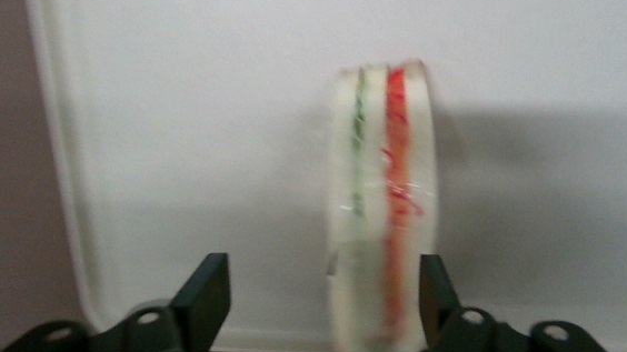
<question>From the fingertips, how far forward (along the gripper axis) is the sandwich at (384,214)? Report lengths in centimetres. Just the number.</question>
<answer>2.8</answer>
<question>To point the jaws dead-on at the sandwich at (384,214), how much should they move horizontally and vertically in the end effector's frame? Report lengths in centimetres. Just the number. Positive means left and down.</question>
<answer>[-2.3, -1.1]</answer>
